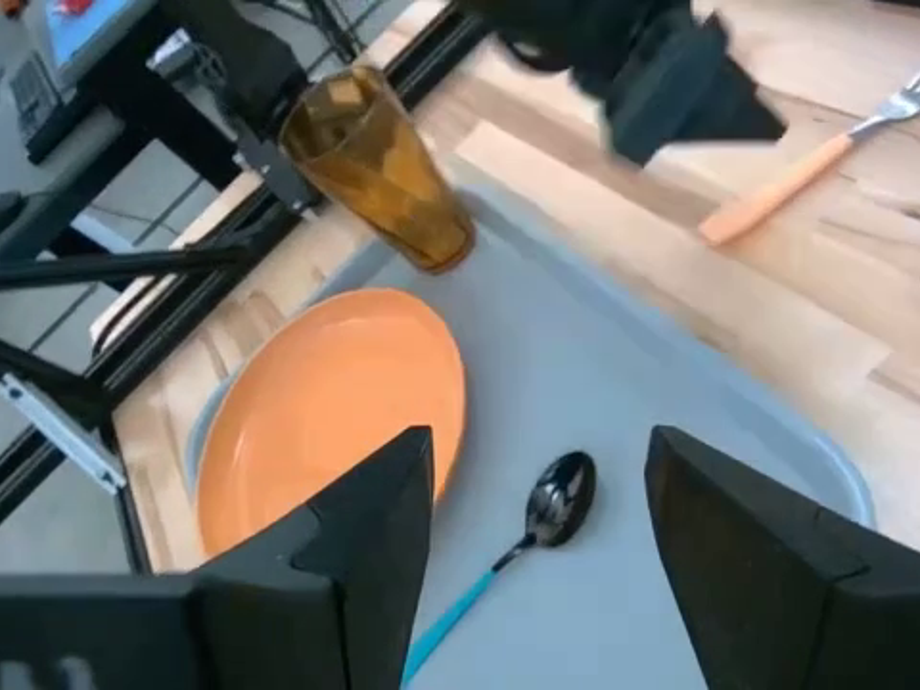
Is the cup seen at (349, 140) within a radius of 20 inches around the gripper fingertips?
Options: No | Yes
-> Yes
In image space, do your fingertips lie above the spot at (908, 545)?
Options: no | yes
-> yes
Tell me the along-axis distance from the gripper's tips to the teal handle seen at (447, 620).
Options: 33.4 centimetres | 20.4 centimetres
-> 20.4 centimetres
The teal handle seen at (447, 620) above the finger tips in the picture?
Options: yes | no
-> no
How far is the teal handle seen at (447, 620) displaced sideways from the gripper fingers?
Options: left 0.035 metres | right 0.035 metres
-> left 0.035 metres
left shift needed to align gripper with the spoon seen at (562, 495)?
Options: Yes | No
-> No
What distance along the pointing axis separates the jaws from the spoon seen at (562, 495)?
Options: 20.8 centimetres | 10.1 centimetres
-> 20.8 centimetres
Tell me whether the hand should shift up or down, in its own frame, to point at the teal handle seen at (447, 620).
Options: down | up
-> down
